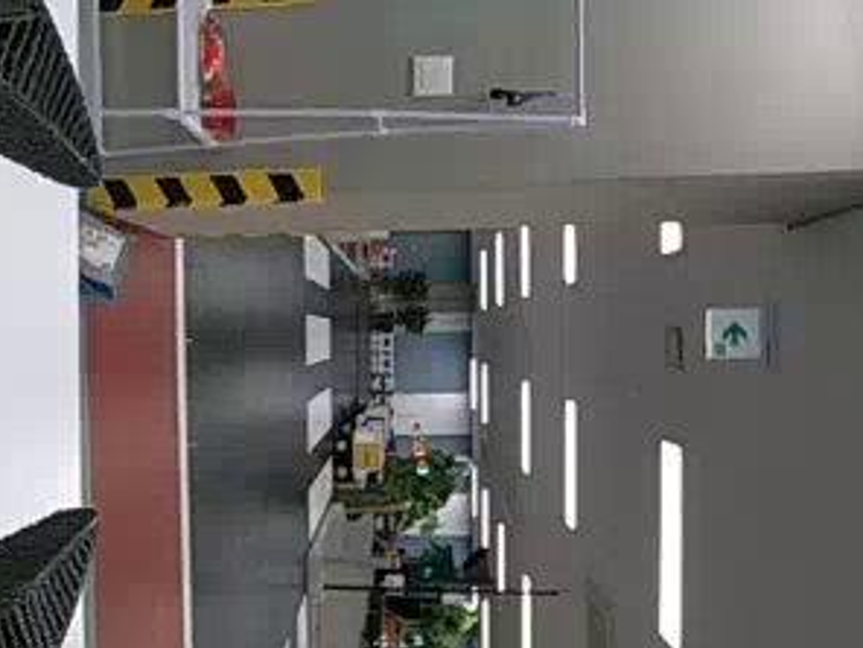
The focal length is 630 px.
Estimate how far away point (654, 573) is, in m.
4.219
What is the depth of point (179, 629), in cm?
304.5
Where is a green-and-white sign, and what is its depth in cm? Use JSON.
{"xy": [736, 337], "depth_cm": 279.6}
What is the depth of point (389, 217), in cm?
246.5
